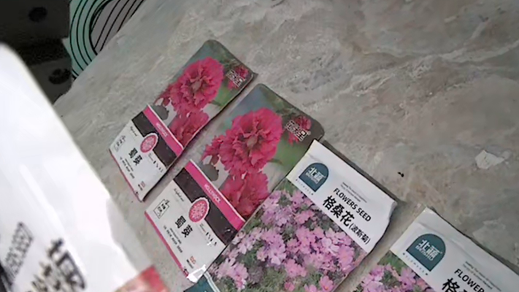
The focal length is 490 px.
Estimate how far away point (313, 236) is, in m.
0.396
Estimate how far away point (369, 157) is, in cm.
41.7
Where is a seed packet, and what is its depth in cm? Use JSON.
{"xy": [146, 150], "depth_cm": 54.4}
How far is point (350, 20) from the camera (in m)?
0.501
